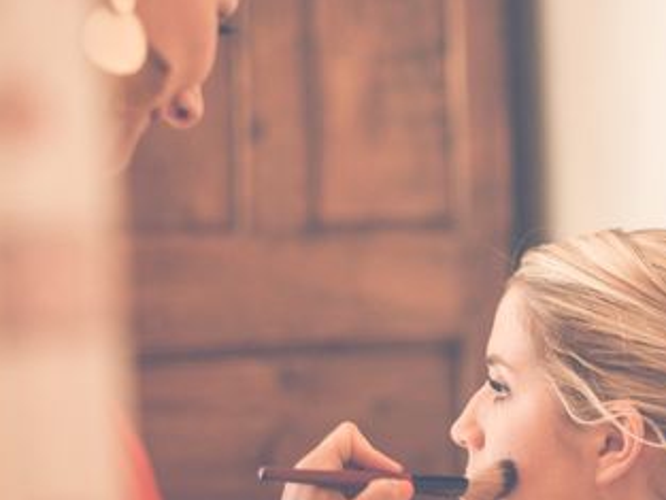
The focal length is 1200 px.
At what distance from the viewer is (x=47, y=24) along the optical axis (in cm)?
43

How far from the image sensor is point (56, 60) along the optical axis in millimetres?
430

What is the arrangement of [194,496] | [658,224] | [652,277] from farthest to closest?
[194,496]
[658,224]
[652,277]

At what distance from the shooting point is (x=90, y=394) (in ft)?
1.38

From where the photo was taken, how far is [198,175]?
5.80ft

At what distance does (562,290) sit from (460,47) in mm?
900

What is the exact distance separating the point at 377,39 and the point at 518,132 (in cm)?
28

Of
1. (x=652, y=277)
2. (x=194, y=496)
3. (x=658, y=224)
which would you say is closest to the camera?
(x=652, y=277)

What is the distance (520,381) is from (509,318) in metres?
0.06

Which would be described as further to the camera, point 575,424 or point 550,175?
point 550,175

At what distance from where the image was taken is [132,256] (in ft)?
5.70

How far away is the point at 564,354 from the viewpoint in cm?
100

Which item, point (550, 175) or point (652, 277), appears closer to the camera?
point (652, 277)

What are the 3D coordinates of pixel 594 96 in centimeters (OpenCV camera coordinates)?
(37, -21, 165)

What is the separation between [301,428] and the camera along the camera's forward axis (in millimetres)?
1774

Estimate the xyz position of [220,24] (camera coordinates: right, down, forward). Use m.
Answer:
(-0.08, -0.16, 0.85)

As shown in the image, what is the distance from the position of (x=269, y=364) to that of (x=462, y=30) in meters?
0.59

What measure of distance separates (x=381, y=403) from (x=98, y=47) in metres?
1.20

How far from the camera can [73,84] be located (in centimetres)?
43

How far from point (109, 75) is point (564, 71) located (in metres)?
1.17

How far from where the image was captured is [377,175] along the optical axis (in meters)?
1.82

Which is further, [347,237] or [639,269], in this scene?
[347,237]

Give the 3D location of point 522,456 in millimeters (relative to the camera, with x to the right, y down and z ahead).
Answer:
(161, 176, 1008)
